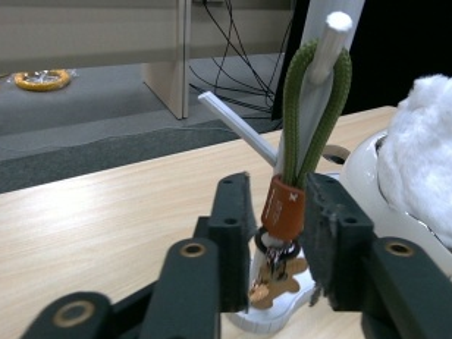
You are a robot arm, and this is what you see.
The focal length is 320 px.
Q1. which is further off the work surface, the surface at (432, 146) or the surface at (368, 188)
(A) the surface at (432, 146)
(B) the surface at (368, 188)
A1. A

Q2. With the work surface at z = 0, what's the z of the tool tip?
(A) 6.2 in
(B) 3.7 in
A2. A

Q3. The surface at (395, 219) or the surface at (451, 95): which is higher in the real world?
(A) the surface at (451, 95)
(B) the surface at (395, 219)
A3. A

